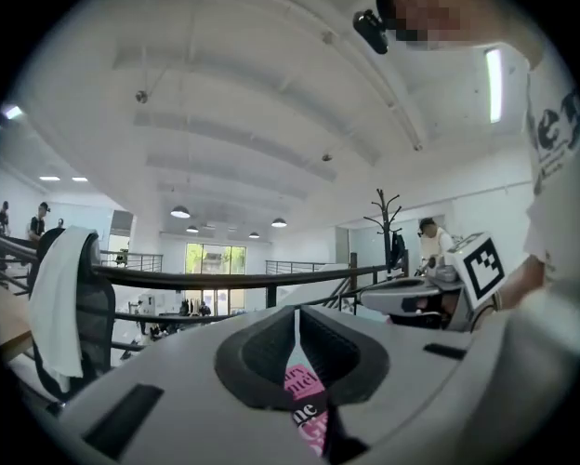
Question: How much further away from here is the spot at (x=176, y=198) than the spot at (x=335, y=154)? A rough figure will do. Write numbers in words.
Answer: one hundred twenty-five centimetres

Question: How much further away from here is the spot at (x=257, y=166) than the spot at (x=327, y=131)? A rough figure will do. Write numbers in words.
Answer: one hundred forty-three centimetres

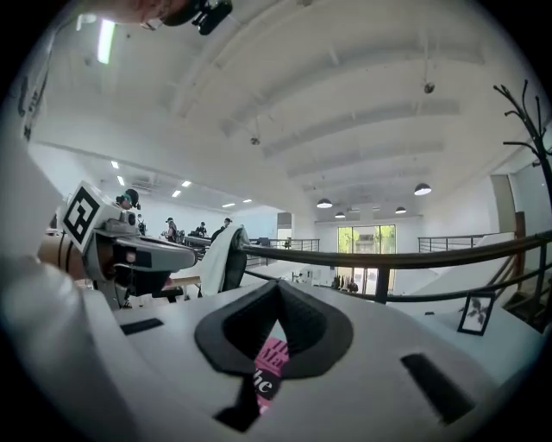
Question: How much further away from here is the spot at (x=298, y=172) than the spot at (x=206, y=135)? A rough figure will do. Write numbers in words.
Answer: one hundred ninety-seven centimetres

Question: How much further away from here is the spot at (x=220, y=179) than the spot at (x=277, y=125)? A rough figure will do. Write numbers in words.
Answer: fifty-five centimetres

